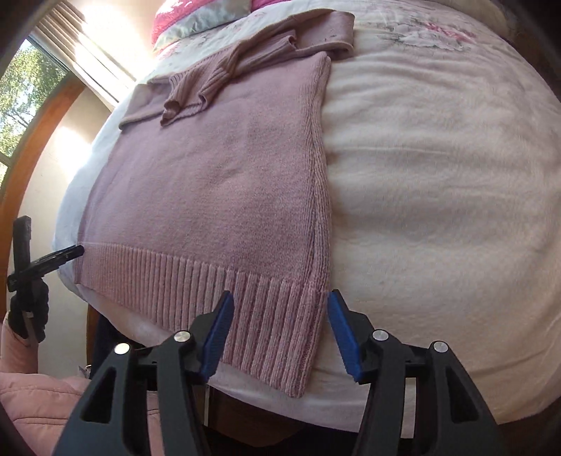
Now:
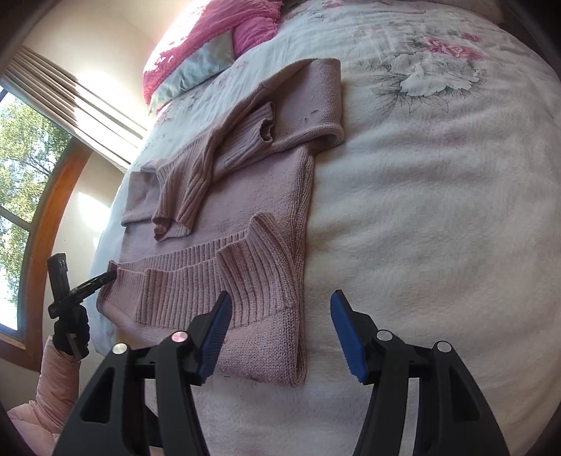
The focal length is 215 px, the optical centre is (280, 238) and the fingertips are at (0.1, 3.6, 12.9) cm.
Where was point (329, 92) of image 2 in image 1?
[345, 28]
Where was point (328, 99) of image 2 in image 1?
[345, 31]
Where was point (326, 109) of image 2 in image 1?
[343, 35]
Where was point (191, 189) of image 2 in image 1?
[215, 75]
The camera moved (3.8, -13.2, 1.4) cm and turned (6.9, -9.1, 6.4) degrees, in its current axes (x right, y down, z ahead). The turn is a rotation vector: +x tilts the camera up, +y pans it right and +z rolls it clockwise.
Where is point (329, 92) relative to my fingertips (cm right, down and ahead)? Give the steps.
Same point in image 1: (345, 28)
Lens distortion: too large to triangulate
Depth ≈ 19.8 cm
Right of the camera ≈ 5.5 cm
Down from the camera ≈ -16.5 cm
From the fingertips = (right, down, depth) - fingertips = (5.5, -16.5, 19.8) - (0.1, 3.6, 12.9) = (5.4, -20.1, 6.9) cm
Between the fingers? no
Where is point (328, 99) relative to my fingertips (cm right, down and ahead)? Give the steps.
Same point in image 1: (345, 31)
Lens distortion: too large to triangulate
Depth ≈ 19.6 cm
Right of the camera ≈ 5.3 cm
Down from the camera ≈ -15.2 cm
From the fingertips = (right, down, depth) - fingertips = (5.3, -15.2, 19.6) - (0.1, 3.6, 12.9) = (5.2, -18.8, 6.7) cm
Between the fingers? no
